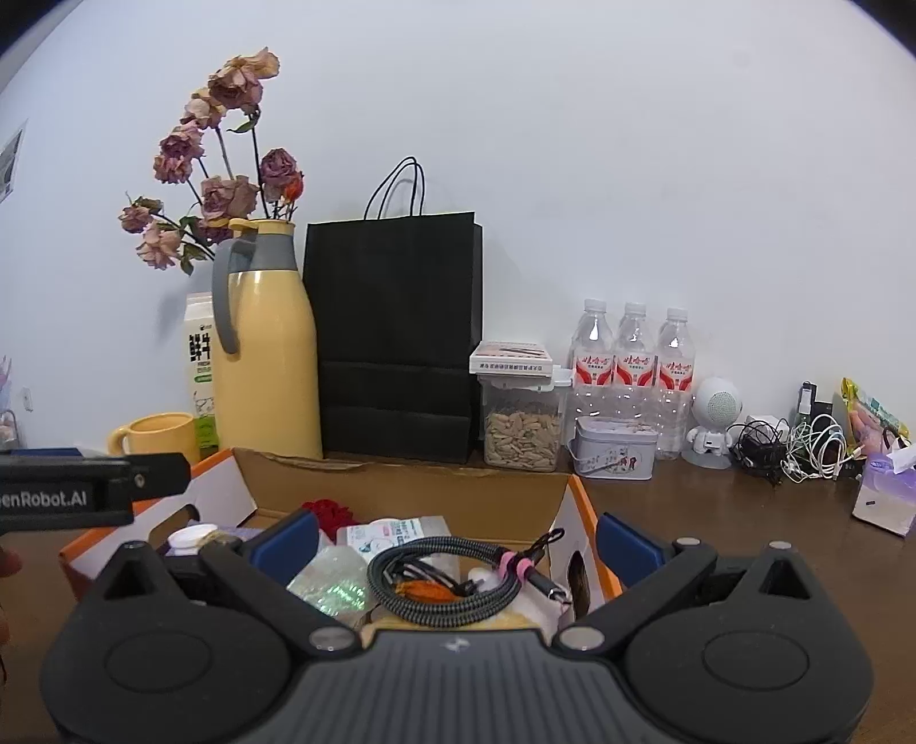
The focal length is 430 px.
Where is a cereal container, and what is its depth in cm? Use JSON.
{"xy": [522, 409], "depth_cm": 52.9}
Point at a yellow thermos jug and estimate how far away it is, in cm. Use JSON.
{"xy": [265, 360], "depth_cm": 44.1}
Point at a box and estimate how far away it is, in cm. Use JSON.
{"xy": [236, 486], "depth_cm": 36.9}
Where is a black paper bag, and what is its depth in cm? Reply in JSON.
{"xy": [395, 290], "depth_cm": 53.9}
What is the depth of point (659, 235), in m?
0.554
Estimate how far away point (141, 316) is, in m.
0.746
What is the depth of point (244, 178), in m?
0.448
